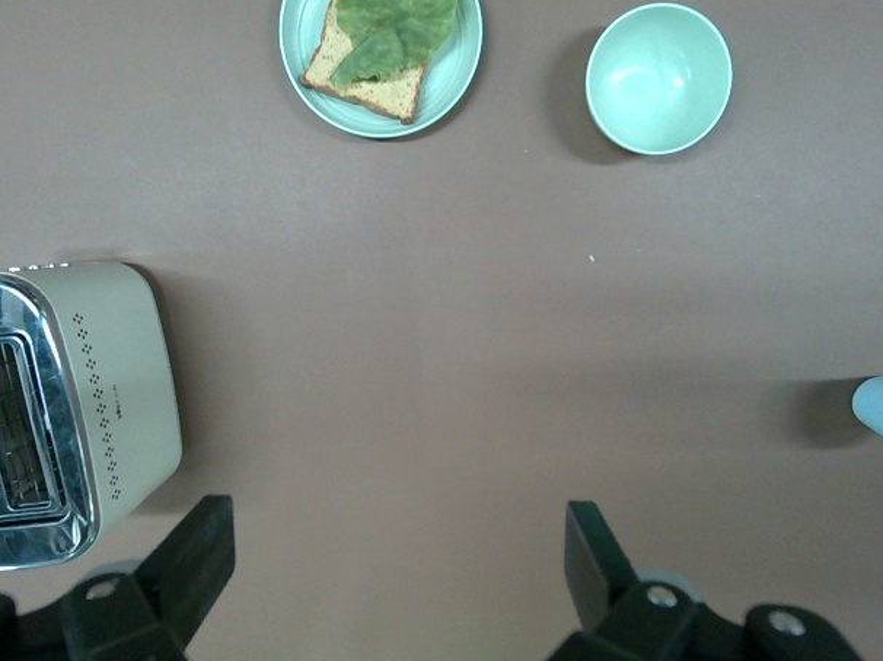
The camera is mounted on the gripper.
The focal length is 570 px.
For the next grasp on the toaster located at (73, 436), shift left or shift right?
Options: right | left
left

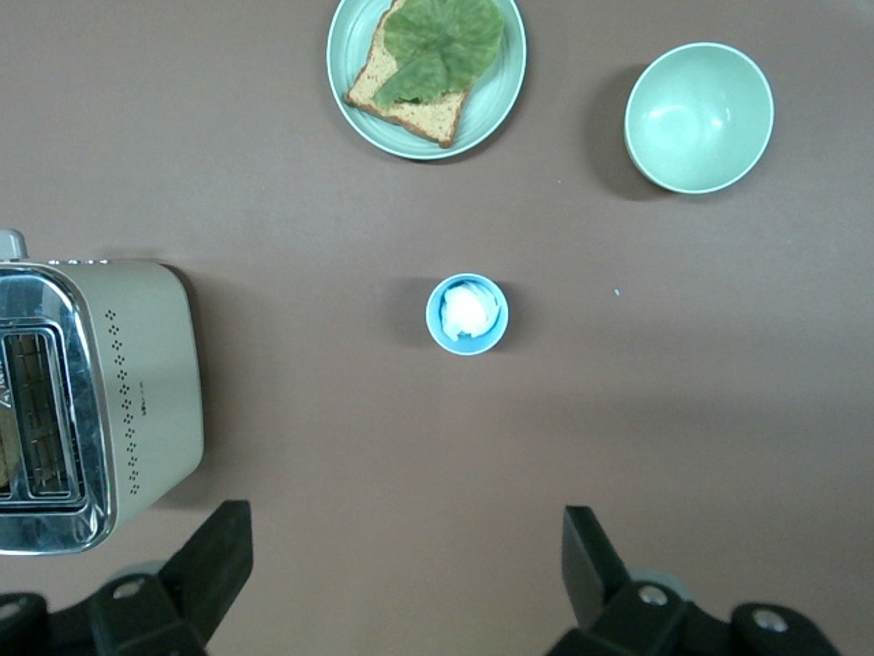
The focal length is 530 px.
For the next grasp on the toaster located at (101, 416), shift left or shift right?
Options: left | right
left

